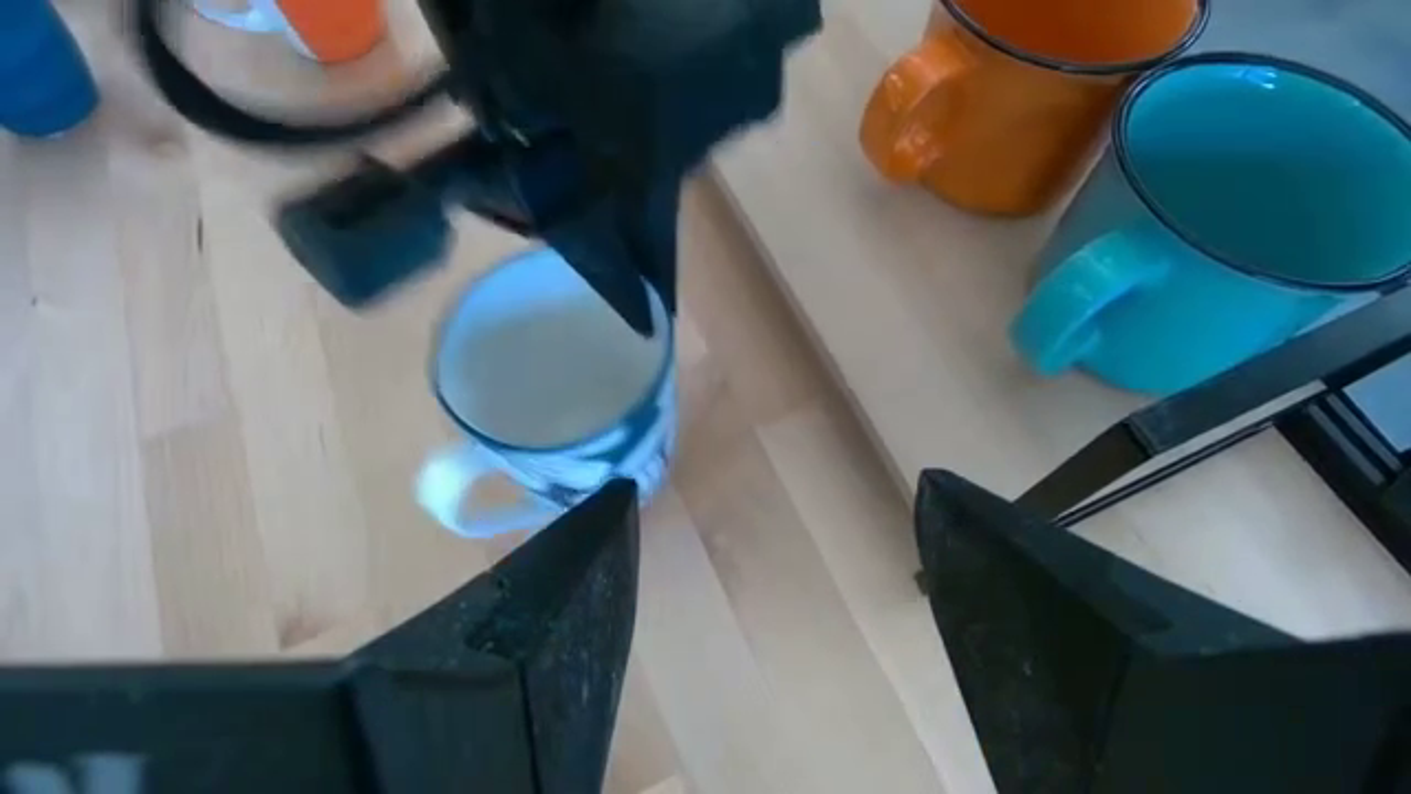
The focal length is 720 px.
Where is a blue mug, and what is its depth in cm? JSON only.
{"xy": [1231, 232], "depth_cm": 31.0}
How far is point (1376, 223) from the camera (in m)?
0.261
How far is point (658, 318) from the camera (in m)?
0.265
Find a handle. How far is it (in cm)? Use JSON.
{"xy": [909, 106], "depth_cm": 30.5}
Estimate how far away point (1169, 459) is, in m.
0.178
